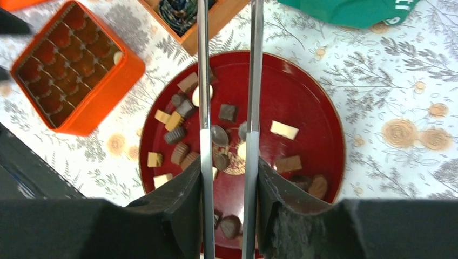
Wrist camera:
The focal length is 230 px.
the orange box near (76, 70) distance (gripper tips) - 39.4 cm.
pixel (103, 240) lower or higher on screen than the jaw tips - Lower.
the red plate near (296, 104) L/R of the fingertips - Right.
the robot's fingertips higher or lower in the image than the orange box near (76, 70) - Lower.
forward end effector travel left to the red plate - 17.0 cm.
